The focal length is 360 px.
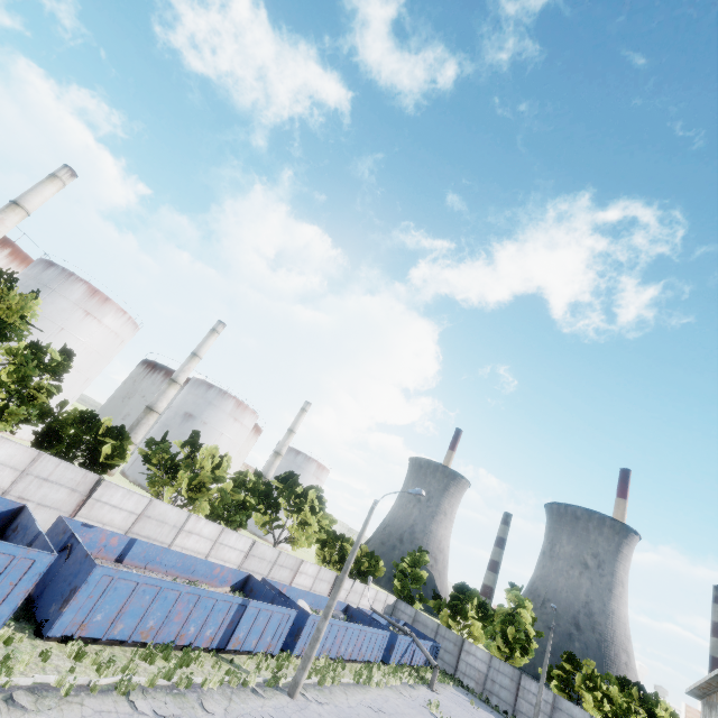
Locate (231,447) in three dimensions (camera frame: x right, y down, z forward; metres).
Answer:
(-20.54, 14.21, 57.91)

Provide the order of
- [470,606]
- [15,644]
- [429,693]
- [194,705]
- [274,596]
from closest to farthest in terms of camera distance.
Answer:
[15,644]
[194,705]
[274,596]
[429,693]
[470,606]

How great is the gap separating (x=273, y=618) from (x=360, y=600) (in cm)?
2303

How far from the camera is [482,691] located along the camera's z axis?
3544cm

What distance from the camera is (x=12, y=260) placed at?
212ft

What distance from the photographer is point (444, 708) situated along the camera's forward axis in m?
25.9

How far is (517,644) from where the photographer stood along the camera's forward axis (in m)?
36.6

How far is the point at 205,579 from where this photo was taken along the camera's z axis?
19797mm

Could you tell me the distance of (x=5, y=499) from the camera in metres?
13.0

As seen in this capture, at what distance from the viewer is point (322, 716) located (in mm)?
15531

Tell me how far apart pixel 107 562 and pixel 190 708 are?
7.22m

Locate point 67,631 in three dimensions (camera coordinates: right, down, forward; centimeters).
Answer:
(-919, 859, 1134)

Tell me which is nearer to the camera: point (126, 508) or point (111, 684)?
point (111, 684)

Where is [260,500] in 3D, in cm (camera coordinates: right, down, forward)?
(-984, 1423, 3600)

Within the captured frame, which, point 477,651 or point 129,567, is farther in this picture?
point 477,651

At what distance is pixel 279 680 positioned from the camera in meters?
16.2

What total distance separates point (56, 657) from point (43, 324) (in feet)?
129

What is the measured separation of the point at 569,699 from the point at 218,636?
39343mm

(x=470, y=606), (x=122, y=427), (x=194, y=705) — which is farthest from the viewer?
(x=470, y=606)

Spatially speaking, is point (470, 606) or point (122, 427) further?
point (470, 606)

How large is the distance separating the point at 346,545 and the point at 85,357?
36.4m

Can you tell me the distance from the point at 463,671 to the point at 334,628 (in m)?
24.5

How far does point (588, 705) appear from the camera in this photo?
34.3 meters
